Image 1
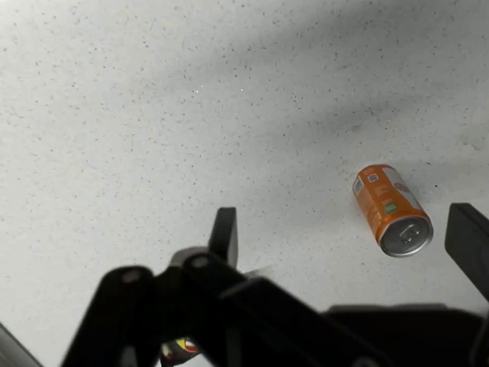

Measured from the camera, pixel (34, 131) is four hundred twenty-four millimetres away.
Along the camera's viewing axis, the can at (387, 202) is three hundred ninety-two millimetres out.
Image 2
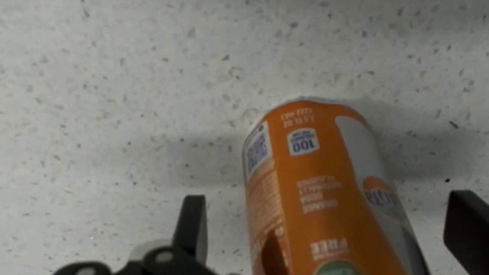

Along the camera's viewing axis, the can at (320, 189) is one hundred forty-four millimetres out.
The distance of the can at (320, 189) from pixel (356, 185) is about twelve millimetres.
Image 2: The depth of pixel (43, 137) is one hundred eighty-four millimetres.
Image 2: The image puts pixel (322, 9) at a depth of one hundred fifty-seven millimetres.
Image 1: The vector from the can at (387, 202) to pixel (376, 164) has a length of sixty-five millimetres.
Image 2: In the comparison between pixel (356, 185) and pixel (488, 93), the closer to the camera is pixel (356, 185).
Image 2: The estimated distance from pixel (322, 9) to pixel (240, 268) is one hundred fifty-two millimetres.
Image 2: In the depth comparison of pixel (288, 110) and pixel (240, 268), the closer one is pixel (288, 110).
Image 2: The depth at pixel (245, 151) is one hundred eighty-seven millimetres.
